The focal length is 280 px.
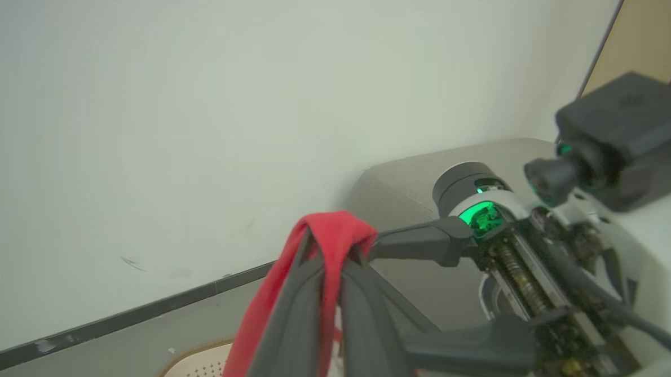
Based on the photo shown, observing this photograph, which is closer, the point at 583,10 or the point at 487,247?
the point at 487,247

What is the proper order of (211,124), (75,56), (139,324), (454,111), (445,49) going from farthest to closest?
(454,111), (445,49), (139,324), (211,124), (75,56)

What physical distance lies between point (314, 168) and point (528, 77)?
1.002m

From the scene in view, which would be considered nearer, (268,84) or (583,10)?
(268,84)

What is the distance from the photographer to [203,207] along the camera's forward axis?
1.947 feet

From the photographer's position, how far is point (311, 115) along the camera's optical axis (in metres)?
0.635

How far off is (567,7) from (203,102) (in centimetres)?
138.5

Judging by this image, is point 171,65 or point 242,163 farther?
point 242,163

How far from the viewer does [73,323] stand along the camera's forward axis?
53.7 cm

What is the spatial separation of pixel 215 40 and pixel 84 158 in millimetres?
292

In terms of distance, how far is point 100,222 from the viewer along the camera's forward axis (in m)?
0.489

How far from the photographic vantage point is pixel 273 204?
69.4cm

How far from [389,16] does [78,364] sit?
0.993 meters

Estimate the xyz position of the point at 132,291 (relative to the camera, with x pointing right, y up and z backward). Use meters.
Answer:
(-0.442, -0.224, -0.584)

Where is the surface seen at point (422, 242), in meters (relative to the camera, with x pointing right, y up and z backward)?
(0.040, -0.025, -0.129)

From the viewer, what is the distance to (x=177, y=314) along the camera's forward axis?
0.653 meters

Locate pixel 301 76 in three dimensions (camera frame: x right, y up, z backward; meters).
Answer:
(-0.071, 0.236, -0.577)

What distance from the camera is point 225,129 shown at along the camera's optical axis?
0.542 metres

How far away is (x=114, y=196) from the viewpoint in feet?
1.591

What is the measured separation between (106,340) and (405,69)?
0.949 metres

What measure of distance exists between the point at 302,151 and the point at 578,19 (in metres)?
1.356

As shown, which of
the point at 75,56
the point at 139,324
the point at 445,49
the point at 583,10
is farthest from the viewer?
the point at 583,10

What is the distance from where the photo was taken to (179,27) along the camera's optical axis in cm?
42.6
